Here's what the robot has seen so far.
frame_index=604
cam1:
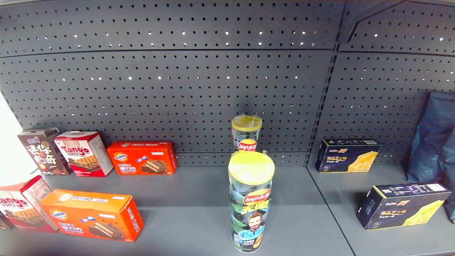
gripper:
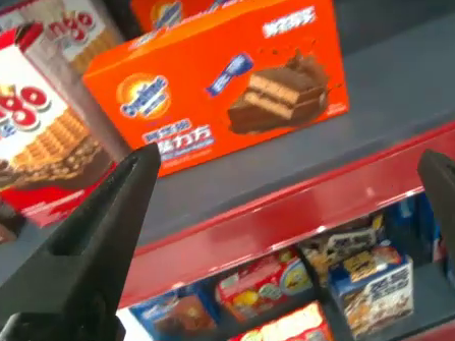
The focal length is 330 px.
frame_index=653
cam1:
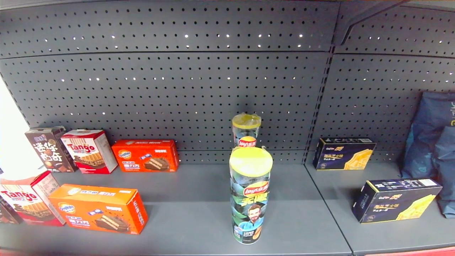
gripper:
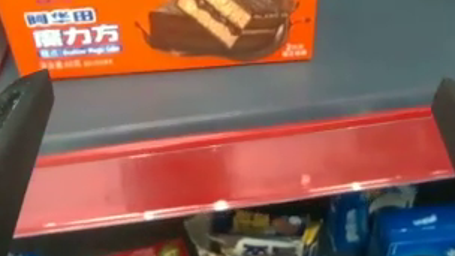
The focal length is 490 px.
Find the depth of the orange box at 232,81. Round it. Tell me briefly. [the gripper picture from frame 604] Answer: Around 0.24 m.
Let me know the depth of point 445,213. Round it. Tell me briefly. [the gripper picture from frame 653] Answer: That's 0.56 m.
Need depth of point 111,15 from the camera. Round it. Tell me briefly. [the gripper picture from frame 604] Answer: It's 0.40 m away.
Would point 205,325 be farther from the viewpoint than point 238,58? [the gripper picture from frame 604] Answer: yes
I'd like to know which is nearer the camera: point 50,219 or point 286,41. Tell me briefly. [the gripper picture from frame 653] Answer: Point 50,219, I think.
